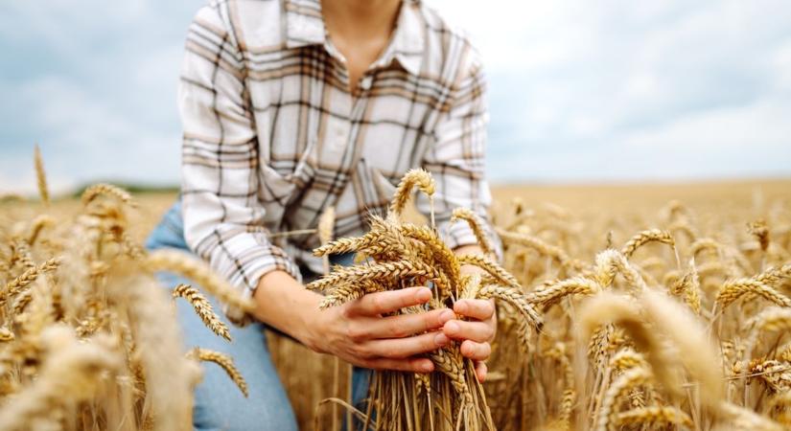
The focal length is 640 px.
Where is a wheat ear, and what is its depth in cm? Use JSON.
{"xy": [197, 276], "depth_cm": 44.3}
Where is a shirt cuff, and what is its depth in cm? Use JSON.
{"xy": [251, 268], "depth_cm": 93.8}
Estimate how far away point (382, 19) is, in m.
1.157
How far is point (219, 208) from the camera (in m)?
1.026
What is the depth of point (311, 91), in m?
1.106
